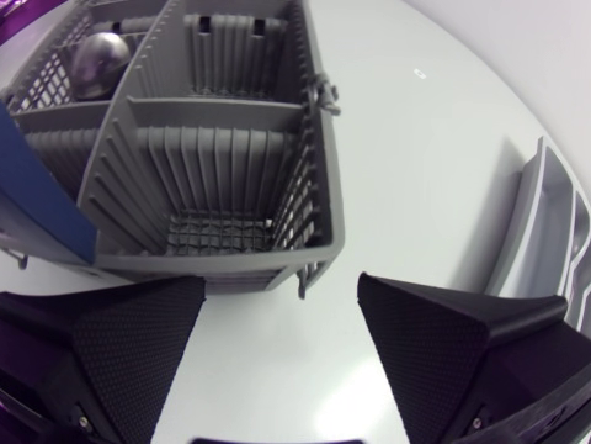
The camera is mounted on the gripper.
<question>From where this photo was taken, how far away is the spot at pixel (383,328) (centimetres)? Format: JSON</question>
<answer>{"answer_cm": 8.8}</answer>
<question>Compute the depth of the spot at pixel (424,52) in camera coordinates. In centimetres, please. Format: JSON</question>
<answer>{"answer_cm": 34.9}</answer>
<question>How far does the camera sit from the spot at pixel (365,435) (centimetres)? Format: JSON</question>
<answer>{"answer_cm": 15.4}</answer>
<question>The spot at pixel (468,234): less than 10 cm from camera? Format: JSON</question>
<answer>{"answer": false}</answer>
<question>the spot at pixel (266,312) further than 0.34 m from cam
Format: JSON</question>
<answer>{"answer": false}</answer>
